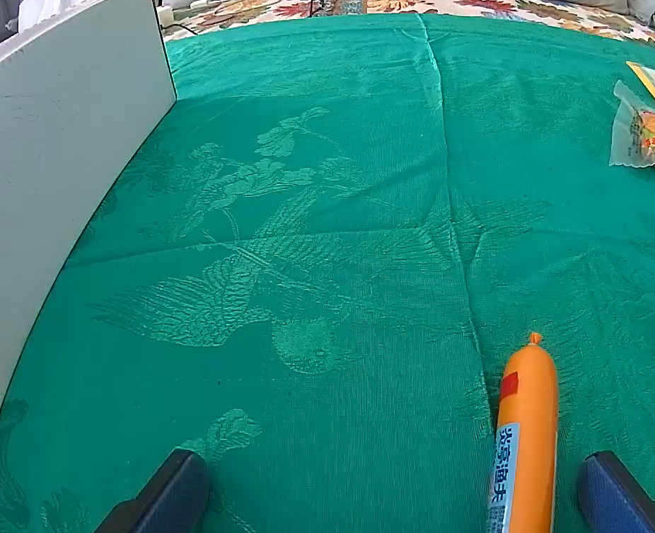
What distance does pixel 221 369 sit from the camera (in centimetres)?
13.5

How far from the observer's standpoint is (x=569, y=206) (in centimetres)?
17.3

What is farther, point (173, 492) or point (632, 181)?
point (632, 181)

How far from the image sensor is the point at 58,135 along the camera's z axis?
17.6 cm

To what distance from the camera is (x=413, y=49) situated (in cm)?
32.7

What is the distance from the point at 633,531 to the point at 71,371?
0.590 feet

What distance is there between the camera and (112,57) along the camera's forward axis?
212 mm

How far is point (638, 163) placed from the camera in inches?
7.49

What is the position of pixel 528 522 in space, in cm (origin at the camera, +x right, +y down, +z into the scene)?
(4.4, 5.6, 7.7)

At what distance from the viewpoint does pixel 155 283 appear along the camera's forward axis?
167 millimetres

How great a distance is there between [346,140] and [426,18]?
287mm

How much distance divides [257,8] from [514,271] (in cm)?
93.0

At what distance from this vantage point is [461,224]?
0.169 metres

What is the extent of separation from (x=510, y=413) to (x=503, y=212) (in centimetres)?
10.0

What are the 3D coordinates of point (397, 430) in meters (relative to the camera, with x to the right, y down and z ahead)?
(0.019, 0.045, 0.114)

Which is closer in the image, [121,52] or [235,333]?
[235,333]

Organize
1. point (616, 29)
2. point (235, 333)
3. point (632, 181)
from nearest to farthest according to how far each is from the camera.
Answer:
point (235, 333), point (632, 181), point (616, 29)

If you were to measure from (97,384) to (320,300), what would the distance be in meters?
0.086

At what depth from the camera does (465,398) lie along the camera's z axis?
0.117 meters

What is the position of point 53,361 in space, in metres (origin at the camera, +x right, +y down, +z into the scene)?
(-0.110, 0.032, 0.146)

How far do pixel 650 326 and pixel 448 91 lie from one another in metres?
0.196

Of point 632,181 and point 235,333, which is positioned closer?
point 235,333

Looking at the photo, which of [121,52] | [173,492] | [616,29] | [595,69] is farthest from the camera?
[616,29]
